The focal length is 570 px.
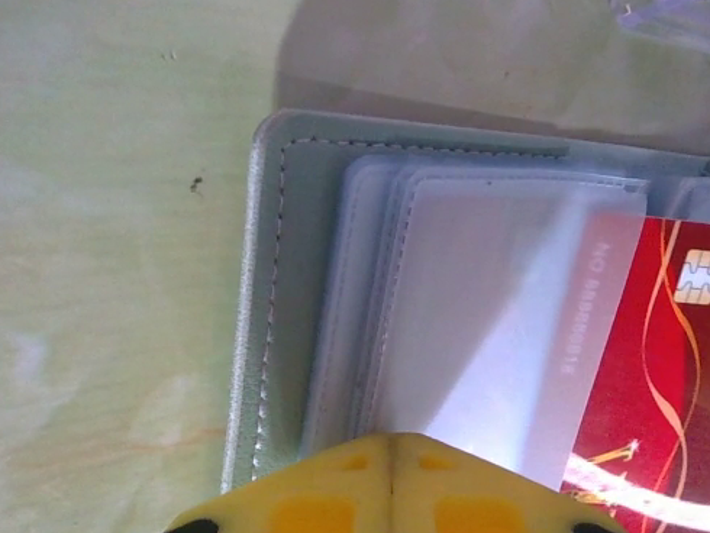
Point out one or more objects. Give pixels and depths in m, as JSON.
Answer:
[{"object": "grey-blue card holder", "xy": [284, 265], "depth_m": 0.082}, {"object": "red credit card", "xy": [690, 381], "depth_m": 0.114}]

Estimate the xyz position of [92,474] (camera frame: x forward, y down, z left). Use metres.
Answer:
(0.081, 0.029, 0.036)

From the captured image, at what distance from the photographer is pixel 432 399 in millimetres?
97

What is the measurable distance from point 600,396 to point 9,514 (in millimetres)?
102

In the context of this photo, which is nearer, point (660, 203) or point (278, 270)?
point (278, 270)

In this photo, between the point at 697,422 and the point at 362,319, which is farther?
the point at 697,422

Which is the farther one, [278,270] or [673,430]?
[673,430]

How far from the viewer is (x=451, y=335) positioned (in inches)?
3.68

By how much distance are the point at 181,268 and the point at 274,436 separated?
0.03 m

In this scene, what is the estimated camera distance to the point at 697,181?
11.9 cm

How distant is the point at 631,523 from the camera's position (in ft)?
0.41

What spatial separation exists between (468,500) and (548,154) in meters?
0.06

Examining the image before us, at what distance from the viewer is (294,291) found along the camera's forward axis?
0.08 meters

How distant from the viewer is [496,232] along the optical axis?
90 millimetres

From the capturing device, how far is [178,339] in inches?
3.13

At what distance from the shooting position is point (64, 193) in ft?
0.21

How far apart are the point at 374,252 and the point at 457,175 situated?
1.7 cm

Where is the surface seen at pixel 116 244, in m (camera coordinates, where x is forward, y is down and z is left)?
(0.071, -0.003, 0.029)
